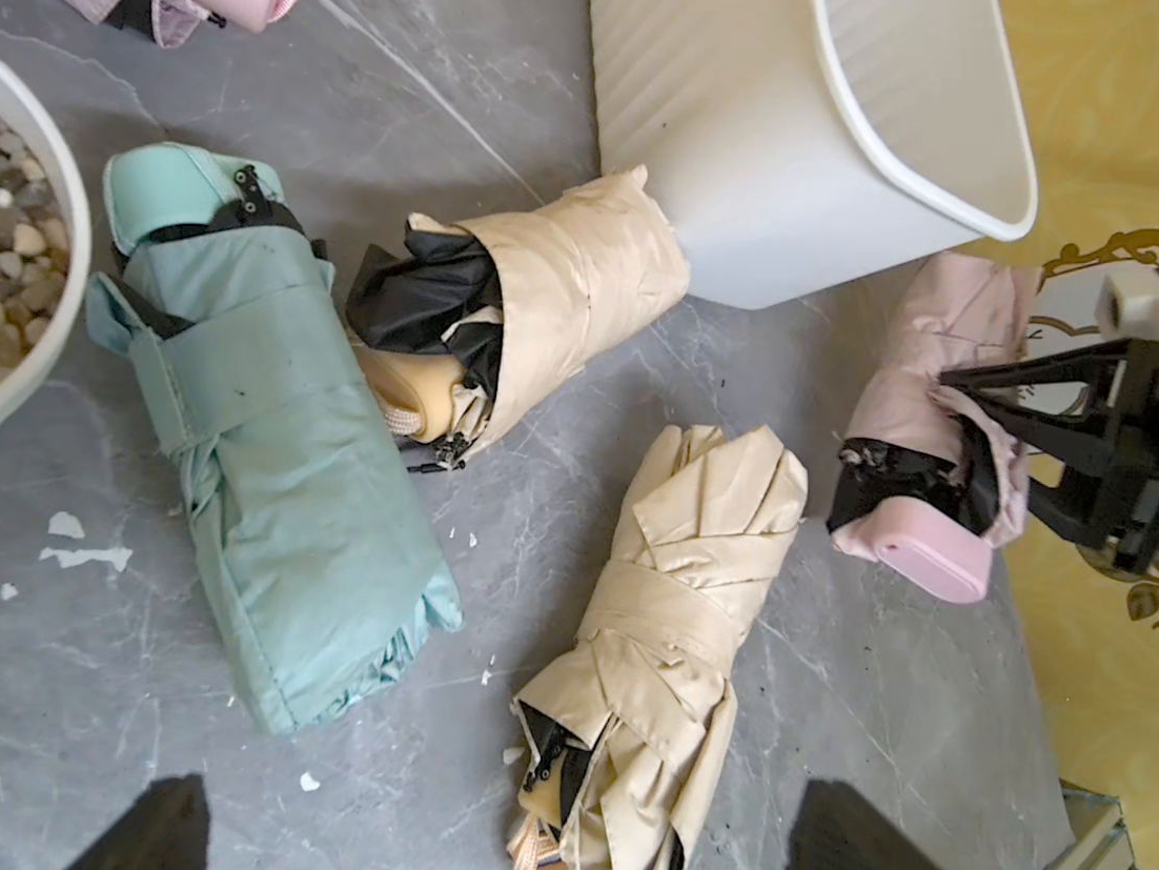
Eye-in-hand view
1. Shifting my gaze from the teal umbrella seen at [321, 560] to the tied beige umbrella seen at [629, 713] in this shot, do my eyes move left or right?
right
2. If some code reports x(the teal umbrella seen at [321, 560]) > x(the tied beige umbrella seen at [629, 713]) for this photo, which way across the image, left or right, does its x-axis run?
left
